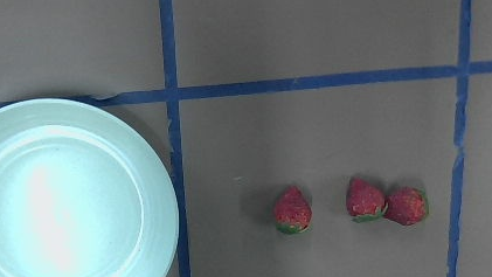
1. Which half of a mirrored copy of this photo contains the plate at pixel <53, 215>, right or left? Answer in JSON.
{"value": "right"}
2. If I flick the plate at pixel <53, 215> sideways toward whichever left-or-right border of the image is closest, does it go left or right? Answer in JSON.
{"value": "left"}
